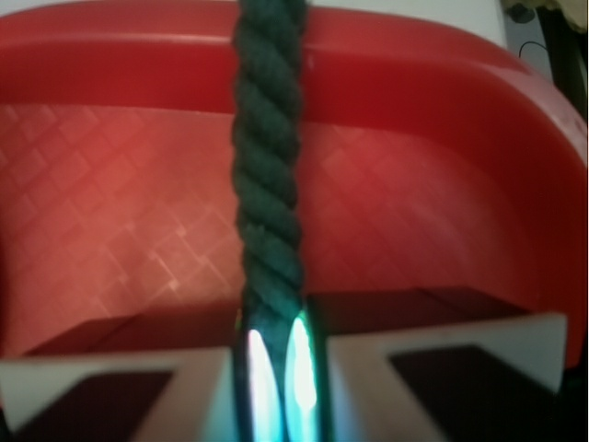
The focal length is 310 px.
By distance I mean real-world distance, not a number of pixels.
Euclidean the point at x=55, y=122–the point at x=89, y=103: 1 centimetre
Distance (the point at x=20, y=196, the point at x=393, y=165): 9 centimetres
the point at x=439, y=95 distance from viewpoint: 7 centimetres
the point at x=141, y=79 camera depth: 7 centimetres
